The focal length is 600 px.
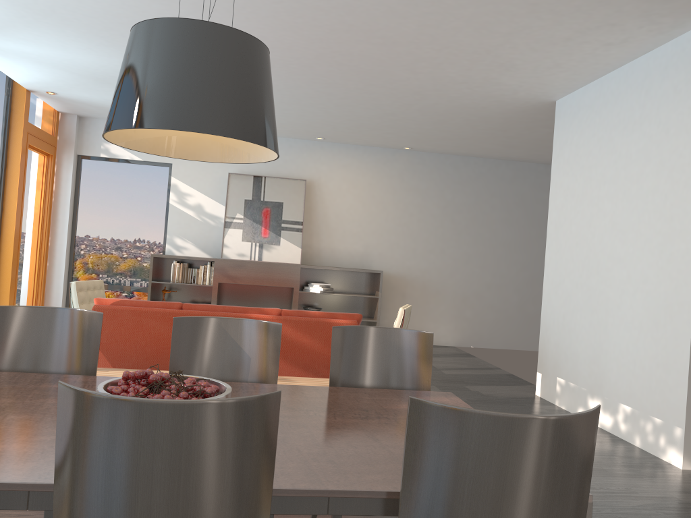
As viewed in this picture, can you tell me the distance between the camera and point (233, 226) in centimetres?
909

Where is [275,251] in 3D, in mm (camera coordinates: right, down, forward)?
(-1064, -28, 9118)

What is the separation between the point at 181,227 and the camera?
9260 millimetres

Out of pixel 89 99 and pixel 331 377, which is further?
pixel 89 99

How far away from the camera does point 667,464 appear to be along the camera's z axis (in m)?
4.24

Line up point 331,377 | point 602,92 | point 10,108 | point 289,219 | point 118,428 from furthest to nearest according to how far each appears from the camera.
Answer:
1. point 289,219
2. point 10,108
3. point 602,92
4. point 331,377
5. point 118,428

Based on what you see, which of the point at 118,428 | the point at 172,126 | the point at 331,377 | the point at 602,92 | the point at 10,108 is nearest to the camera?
the point at 118,428

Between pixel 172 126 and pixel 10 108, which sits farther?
pixel 10 108

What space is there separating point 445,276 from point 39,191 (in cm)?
629

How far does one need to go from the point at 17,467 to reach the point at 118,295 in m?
8.22

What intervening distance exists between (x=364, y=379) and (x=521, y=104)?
4.81 metres

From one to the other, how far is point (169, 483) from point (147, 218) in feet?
28.1

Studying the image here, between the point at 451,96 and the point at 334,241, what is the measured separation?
144 inches

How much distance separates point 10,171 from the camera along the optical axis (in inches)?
298

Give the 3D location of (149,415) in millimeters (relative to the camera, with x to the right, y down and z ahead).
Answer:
(-383, 317, 1170)

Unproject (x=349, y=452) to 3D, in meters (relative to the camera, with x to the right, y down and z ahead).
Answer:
(0.01, 0.58, 1.74)

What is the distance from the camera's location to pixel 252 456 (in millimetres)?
1276

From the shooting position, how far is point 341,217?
31.5 feet

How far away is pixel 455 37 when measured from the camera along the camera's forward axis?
4861 mm

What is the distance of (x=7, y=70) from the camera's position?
6810 millimetres

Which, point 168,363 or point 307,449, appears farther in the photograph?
point 168,363

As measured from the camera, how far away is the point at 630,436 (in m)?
4.73

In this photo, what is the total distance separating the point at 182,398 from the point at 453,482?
3.04 feet
